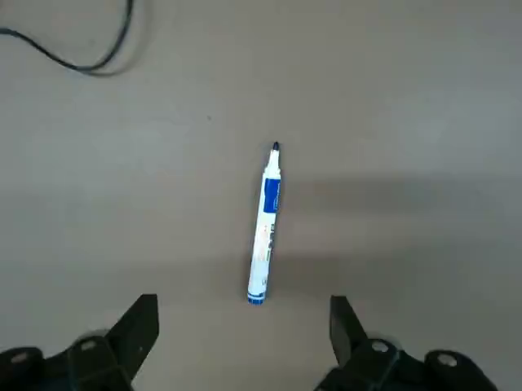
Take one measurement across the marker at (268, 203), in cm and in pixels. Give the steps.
Actual size ≈ 13.7 cm
Edges: (255, 304), (276, 142)
Apparent size = √((276 - 255)² + (304 - 142)²) = 163 px
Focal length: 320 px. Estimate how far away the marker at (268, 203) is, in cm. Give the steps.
Distance = focal length · actual size / apparent size = 320 · 13.7 / 163 = 26.9 cm
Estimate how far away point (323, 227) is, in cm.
27.1
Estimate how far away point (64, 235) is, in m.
0.27
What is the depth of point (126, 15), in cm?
25.6
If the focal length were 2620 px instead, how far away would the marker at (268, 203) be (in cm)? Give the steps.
Distance = focal length · actual size / apparent size = 2620 · 13.7 / 163 = 220.2 cm
